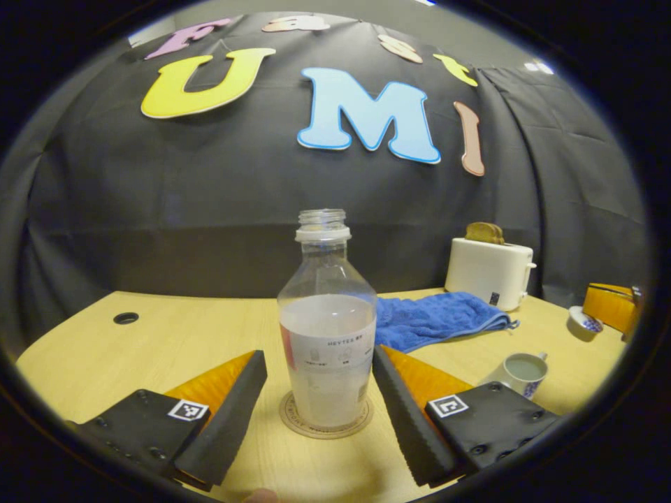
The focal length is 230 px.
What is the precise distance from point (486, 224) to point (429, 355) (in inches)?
15.13

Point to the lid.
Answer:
(582, 321)

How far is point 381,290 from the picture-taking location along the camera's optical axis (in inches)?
21.15

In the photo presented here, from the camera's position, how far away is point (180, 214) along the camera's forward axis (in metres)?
0.380

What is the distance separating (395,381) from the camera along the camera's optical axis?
9.6cm

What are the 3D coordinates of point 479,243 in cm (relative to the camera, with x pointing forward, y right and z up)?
(47.1, 35.7, 2.4)

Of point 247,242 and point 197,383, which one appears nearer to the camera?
point 197,383

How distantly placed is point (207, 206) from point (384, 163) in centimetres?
40.9

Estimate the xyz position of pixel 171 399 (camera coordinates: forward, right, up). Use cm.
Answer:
(5.5, -6.8, -7.3)

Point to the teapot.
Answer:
[519, 372]

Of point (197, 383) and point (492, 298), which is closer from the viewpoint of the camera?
point (197, 383)

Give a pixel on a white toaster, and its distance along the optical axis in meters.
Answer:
(490, 264), 0.440 meters

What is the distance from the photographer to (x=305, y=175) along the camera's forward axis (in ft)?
1.455

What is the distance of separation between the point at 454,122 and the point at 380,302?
0.680 m

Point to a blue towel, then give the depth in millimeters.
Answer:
(432, 319), 356 millimeters

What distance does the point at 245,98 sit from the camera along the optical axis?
0.374 meters

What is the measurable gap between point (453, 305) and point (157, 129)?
0.806 meters

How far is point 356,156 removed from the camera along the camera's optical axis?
465mm

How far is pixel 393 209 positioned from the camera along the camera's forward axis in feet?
1.655

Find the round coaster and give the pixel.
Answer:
[326, 433]

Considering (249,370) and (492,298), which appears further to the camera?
(492,298)

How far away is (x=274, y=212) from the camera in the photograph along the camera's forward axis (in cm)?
43.8

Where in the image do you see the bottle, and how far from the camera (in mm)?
[327, 328], 110 mm
